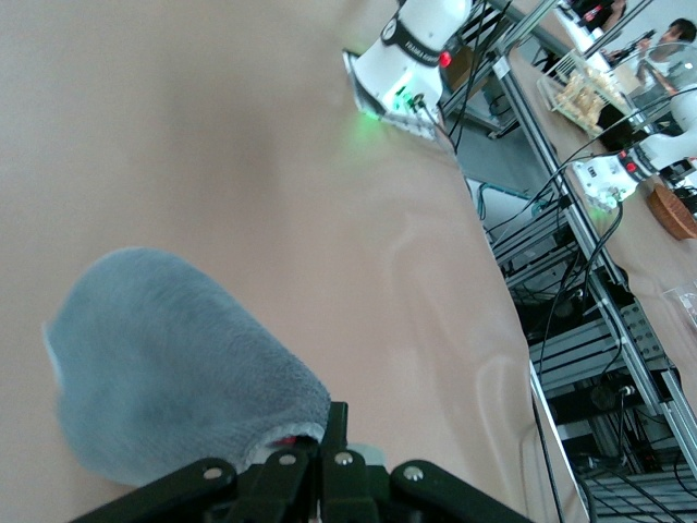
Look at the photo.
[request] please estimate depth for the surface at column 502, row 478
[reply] about 58.6 centimeters
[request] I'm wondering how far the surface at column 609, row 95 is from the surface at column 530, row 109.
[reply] about 43.9 centimeters
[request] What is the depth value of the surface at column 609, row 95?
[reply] about 171.7 centimeters
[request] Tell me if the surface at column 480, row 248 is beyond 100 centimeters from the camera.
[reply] nope
